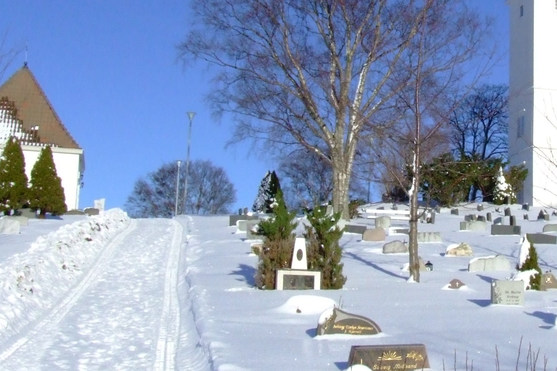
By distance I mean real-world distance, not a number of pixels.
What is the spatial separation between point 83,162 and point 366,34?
28.4 meters

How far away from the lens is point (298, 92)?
2911 cm

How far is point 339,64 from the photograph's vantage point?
96.2 feet

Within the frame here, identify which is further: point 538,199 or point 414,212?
point 538,199

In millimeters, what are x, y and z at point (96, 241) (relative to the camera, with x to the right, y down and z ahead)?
(-4583, 1419, 25542)

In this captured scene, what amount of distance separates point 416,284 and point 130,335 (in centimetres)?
700

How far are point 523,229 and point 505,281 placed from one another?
16081 millimetres

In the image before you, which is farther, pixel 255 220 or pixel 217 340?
pixel 255 220

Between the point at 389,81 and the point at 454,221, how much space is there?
6486mm

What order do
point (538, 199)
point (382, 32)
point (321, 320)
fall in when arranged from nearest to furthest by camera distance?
point (321, 320), point (382, 32), point (538, 199)

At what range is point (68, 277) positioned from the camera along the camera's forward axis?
1803 cm

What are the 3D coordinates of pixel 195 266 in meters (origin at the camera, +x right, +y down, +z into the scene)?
(-1.76, 1.75, 21.42)

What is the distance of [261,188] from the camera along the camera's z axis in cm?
4774

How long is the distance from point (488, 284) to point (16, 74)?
3981 cm

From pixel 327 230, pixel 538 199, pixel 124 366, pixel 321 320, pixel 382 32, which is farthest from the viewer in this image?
pixel 538 199

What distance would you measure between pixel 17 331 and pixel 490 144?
5239cm

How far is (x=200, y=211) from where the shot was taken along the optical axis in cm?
7806

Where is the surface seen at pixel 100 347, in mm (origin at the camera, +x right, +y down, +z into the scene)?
(-1967, 1823, 11277)

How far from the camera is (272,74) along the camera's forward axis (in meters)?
29.2

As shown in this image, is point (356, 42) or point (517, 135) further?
point (517, 135)

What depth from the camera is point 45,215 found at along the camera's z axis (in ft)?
125

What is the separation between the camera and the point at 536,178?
41.1m

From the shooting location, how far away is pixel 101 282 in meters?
18.0
